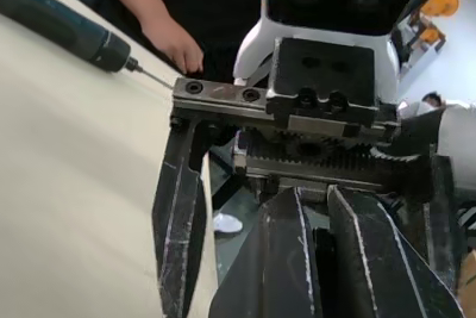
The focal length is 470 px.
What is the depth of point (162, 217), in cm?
14.6
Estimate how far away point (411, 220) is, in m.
0.147
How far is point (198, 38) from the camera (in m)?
0.937
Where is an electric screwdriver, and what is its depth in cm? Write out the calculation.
Position in the image: (41, 8)
Edges: (51, 40), (69, 8)
Span in the image = √((69 - 51)² + (40 - 8)²) = 37 px
True span ≈ 3.7 cm
Distance = focal length × true span / span in the image = 470 × 3.7 / 37 = 47.0 cm
